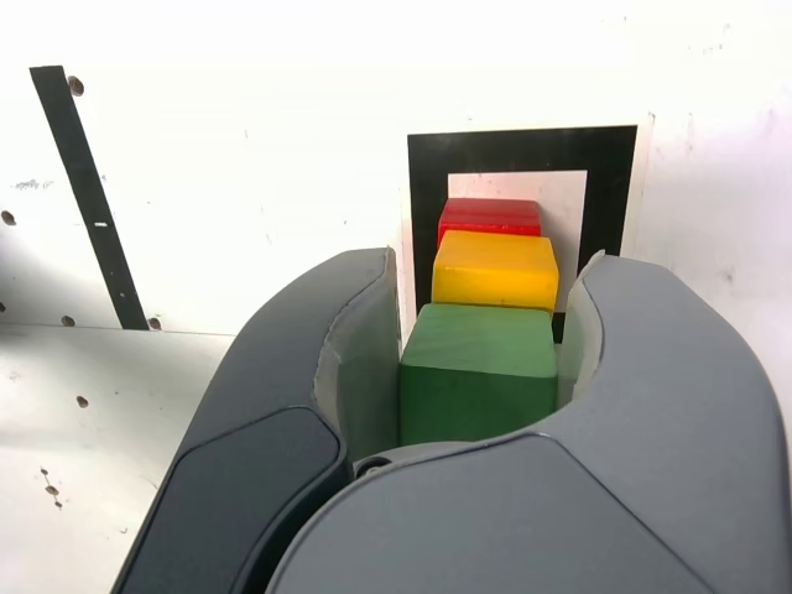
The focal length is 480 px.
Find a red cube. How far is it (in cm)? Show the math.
Location: (491, 217)
Edge pixels: (439, 221), (539, 214)
Span in pixels = √((539 - 439)² + (221 - 214)²) = 100 px
Actual span ≈ 4.3 cm
Depth = focal length · actual span / span in pixels = 480 · 4.3 / 100 = 20.6 cm
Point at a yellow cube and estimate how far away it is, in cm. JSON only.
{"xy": [494, 267], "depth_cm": 15.8}
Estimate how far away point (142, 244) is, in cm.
27.3
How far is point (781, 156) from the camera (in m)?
0.195
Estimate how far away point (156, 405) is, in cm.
32.8
